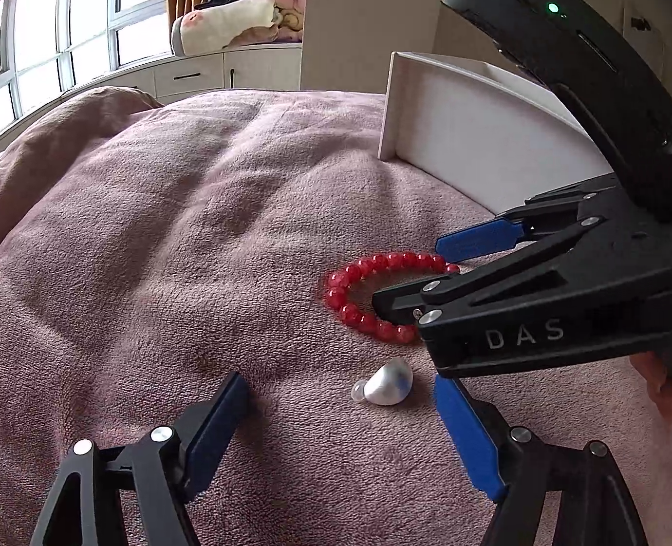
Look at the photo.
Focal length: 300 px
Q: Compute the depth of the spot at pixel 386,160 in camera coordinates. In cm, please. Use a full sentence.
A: Looking through the camera, the spot at pixel 386,160 is about 24.8 centimetres away.
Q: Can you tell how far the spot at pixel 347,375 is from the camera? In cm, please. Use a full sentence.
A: Seen from the camera, the spot at pixel 347,375 lies at a depth of 11.7 centimetres.
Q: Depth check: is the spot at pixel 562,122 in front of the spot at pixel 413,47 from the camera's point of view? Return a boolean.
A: true
